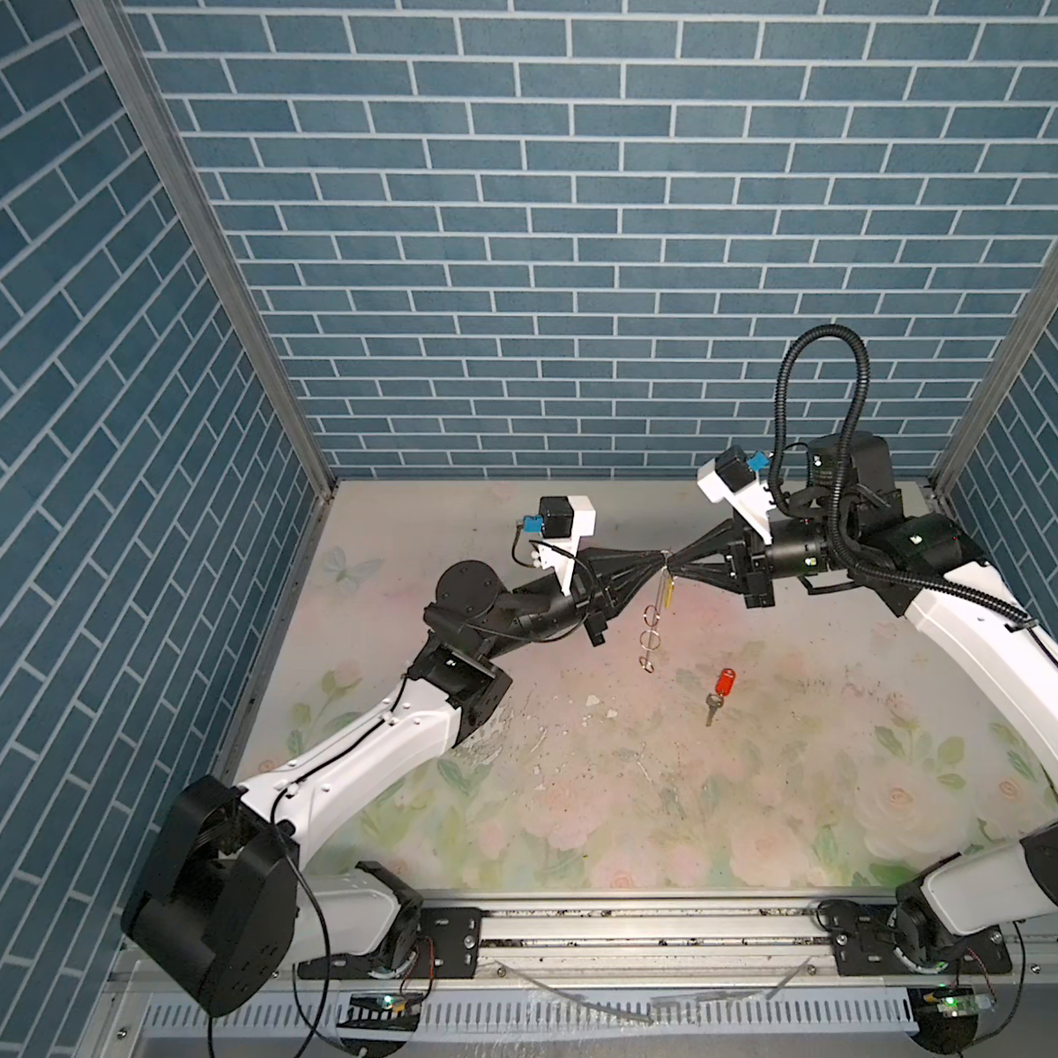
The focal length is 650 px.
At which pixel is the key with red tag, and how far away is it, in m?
(724, 685), 0.969 m
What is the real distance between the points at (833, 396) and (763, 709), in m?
0.55
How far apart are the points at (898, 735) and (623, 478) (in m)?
0.65
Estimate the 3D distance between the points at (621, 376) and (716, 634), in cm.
45.5
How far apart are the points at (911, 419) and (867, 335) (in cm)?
23.0
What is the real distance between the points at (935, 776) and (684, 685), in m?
0.36
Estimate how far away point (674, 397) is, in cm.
112.6
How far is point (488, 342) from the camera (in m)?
1.04
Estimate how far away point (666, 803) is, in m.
0.86
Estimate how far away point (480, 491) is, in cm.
123.3
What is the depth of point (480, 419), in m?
1.17
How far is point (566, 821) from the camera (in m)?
0.85
